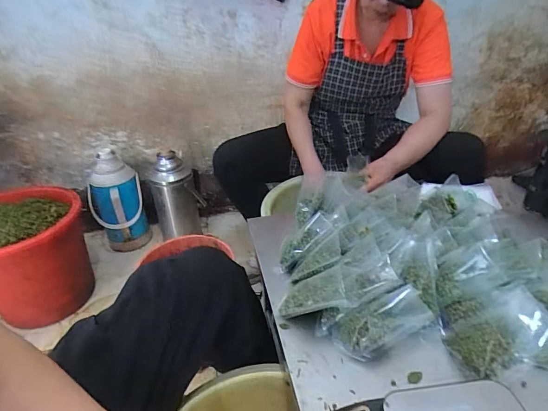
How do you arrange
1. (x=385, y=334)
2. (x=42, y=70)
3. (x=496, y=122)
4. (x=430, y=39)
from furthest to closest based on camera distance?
1. (x=496, y=122)
2. (x=42, y=70)
3. (x=430, y=39)
4. (x=385, y=334)

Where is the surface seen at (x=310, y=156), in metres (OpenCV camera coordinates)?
(0.134, -0.180, 1.361)

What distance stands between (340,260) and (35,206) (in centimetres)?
94.0

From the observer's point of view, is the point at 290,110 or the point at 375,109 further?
the point at 290,110

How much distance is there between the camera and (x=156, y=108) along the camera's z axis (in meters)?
1.216

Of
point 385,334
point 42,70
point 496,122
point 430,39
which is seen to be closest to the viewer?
point 385,334

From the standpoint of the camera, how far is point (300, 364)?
49.0cm

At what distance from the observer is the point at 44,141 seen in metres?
1.235

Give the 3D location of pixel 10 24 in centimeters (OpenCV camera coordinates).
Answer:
(-77.0, -53.0, 108.6)

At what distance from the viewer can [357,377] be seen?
1.560ft

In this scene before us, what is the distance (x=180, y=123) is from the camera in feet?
4.175

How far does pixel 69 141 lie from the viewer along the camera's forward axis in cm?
125.4

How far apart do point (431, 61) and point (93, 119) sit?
41.90 inches

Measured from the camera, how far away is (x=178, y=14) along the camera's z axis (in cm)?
107.1

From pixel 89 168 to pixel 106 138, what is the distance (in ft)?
0.407

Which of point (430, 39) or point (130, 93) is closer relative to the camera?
point (430, 39)

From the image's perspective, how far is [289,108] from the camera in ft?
4.296

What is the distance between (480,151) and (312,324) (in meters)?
0.679

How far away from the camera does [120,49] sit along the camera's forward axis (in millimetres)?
1105

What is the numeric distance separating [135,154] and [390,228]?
1017mm

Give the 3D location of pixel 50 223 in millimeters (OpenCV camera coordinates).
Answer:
(-594, 49, 987)

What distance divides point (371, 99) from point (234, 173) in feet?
1.567
